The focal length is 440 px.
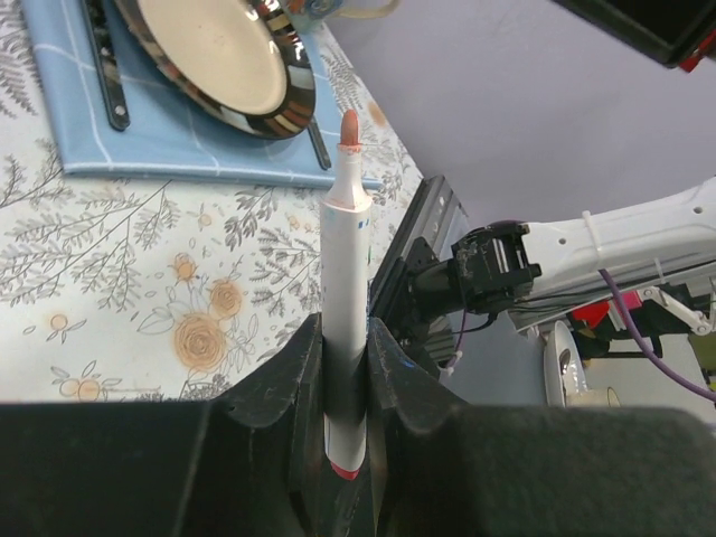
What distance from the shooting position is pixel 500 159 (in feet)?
2.319

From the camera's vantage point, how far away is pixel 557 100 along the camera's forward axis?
2.056 ft

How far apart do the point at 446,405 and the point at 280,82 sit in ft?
1.469

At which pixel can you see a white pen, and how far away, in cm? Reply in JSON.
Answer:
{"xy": [345, 252], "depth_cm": 10.2}

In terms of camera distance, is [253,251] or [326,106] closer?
[253,251]

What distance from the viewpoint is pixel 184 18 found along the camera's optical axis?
0.380 m

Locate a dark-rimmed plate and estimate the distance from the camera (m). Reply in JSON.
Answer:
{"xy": [293, 100], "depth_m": 0.453}

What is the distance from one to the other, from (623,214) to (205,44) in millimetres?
429

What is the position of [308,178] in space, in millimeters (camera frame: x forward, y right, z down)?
(434, -41, -93)

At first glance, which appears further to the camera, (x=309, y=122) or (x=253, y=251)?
(x=309, y=122)

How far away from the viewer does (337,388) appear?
12.0 cm

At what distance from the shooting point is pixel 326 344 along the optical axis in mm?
117

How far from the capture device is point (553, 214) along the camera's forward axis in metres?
0.731

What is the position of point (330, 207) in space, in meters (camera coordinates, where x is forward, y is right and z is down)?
(0.098, -0.004, -0.015)

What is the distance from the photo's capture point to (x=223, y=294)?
1.092 ft

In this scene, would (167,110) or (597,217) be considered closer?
(167,110)

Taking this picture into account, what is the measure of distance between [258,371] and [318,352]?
0.018 m

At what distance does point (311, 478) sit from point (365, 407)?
0.123 feet

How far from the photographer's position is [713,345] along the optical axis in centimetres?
234.2
